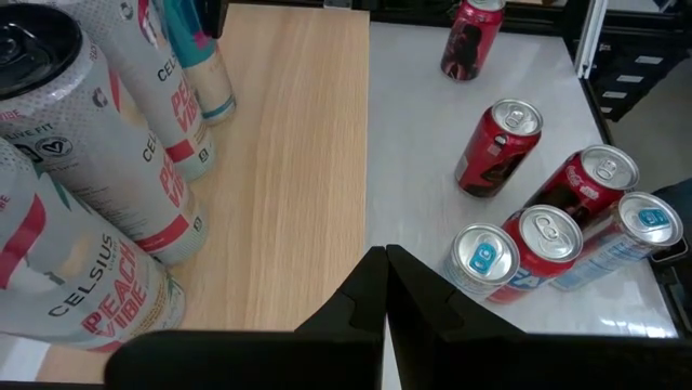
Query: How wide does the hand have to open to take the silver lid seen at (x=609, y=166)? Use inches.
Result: 2.0 in
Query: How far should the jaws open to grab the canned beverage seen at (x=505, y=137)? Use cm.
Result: 6.0 cm
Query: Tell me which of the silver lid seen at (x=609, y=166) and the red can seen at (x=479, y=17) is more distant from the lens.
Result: the red can
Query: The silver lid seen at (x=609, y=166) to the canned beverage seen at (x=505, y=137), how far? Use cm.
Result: 10.1 cm
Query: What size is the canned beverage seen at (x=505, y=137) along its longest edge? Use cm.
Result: 12.5 cm
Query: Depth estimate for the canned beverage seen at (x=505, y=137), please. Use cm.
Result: 36.1 cm
